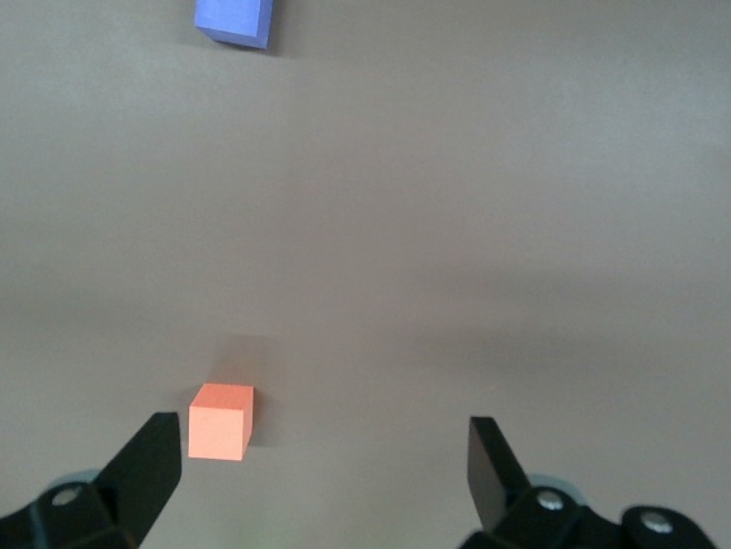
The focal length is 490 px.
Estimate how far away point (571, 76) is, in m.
0.538
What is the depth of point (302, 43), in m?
0.523
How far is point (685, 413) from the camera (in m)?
0.621
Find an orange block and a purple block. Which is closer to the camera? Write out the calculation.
Orange block: pixel (221, 421), depth ≈ 54.4 cm
Purple block: pixel (231, 4), depth ≈ 45.9 cm
Comparison: 45.9 < 54.4
Closer: purple block
